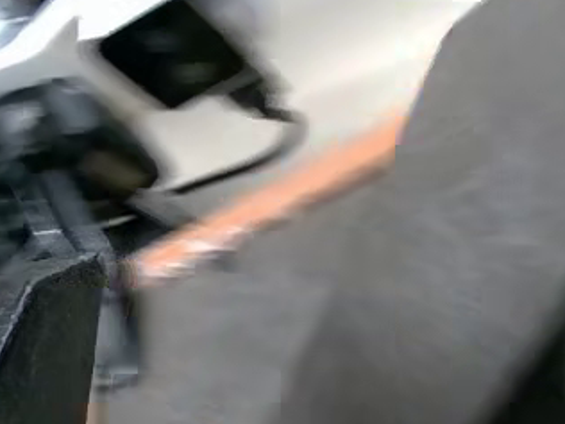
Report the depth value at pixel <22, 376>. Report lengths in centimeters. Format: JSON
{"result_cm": 7.0}
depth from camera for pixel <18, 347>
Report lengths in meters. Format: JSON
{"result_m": 0.070}
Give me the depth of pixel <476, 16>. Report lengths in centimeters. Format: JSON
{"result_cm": 13.2}
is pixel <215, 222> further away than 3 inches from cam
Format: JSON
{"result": true}
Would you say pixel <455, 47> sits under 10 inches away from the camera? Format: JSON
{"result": true}
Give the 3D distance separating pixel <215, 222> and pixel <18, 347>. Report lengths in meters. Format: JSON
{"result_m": 0.103}
